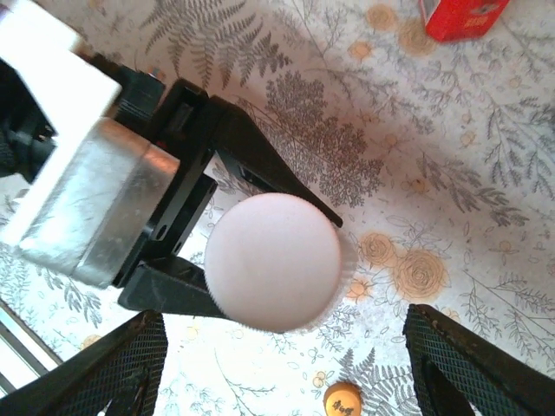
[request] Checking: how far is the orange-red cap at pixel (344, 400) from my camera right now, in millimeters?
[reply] 268
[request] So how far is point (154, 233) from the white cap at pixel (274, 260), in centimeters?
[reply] 7.6
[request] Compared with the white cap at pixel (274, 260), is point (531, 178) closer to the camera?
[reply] No
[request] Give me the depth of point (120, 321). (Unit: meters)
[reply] 0.300
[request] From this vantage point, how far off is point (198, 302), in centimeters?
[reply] 15.0
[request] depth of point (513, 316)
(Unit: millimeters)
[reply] 278
